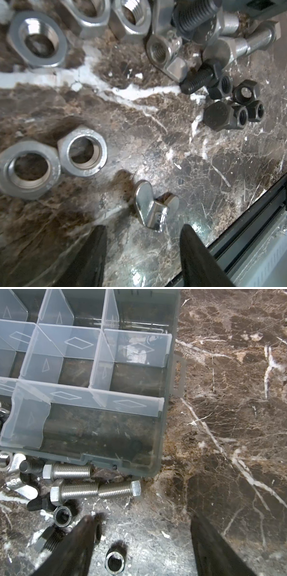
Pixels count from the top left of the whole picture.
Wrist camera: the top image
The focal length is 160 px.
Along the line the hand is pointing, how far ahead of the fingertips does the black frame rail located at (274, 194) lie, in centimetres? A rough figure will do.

13cm from the fingertips.

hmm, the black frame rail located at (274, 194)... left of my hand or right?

Right, as far as I can tell.

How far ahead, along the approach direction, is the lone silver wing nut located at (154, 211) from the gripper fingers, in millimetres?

15mm ahead.

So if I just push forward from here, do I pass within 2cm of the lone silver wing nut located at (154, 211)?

Yes.

